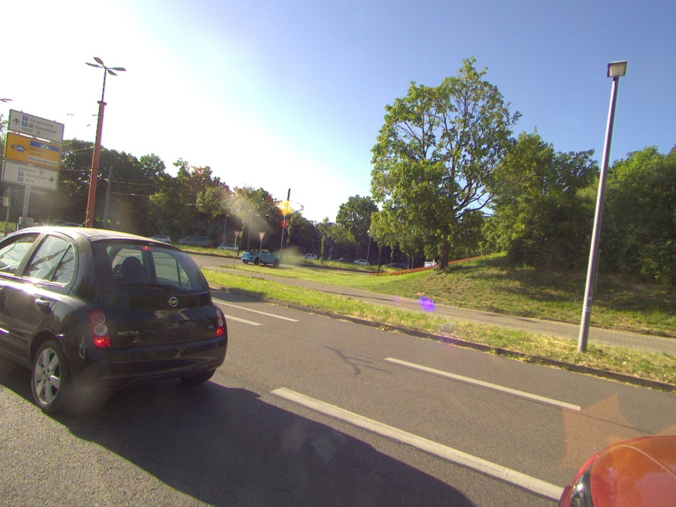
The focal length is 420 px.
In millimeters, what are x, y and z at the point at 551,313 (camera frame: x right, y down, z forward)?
(7997, 2169, 15495)

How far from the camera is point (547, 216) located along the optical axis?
2064 cm

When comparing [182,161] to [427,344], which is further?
[182,161]

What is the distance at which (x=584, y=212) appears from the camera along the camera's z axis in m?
19.9

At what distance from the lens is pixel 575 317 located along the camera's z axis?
1515 cm

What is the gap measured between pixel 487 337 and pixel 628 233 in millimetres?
12599

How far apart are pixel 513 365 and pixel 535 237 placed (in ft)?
48.1

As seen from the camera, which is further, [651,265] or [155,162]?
[155,162]

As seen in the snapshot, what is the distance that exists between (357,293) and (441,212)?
5434mm

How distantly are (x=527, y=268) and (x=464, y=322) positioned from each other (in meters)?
10.8

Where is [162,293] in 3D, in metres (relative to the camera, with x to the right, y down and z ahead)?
(-1.61, 0.36, 3.80)

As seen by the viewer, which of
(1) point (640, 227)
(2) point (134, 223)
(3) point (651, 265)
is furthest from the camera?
(2) point (134, 223)

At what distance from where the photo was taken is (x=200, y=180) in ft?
245

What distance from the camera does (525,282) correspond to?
19.5 meters

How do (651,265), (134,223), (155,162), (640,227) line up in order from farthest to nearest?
1. (155,162)
2. (134,223)
3. (640,227)
4. (651,265)

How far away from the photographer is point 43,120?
20.4m

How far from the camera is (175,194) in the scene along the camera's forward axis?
73.1 meters

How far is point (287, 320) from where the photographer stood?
998cm

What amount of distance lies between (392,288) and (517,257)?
6833 millimetres

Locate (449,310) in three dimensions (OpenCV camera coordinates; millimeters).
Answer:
(4320, 2119, 16050)

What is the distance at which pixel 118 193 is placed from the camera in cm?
6233

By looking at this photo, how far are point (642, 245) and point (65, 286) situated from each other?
21162 mm

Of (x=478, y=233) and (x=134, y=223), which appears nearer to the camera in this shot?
(x=478, y=233)
